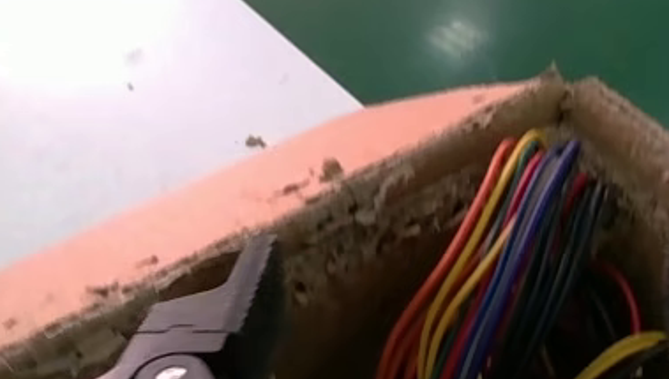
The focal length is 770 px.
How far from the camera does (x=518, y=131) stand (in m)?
0.20

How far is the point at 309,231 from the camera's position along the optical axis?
177 mm

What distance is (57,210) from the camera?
539 millimetres

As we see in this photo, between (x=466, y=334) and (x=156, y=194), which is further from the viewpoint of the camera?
(x=156, y=194)

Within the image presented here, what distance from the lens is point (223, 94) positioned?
60.4 centimetres

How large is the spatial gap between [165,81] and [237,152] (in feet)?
0.32

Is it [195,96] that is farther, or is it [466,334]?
[195,96]

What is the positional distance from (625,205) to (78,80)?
1.696 ft

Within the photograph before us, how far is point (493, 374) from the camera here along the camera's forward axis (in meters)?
0.17

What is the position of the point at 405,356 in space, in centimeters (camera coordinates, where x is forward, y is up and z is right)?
(18.0, -4.0, 1.7)

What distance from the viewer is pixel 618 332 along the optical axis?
0.19m

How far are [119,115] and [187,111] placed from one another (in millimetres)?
50

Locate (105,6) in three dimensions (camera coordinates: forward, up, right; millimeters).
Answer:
(683, 153, -190)

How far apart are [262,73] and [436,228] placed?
44.4cm

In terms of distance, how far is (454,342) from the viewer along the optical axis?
6.77 inches

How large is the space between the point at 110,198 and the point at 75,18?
20.5 cm

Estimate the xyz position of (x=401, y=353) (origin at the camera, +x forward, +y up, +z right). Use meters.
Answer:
(0.180, -0.039, 0.016)

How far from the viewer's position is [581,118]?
197 mm

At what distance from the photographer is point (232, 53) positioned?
634mm

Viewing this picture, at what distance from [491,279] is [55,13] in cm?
59.6
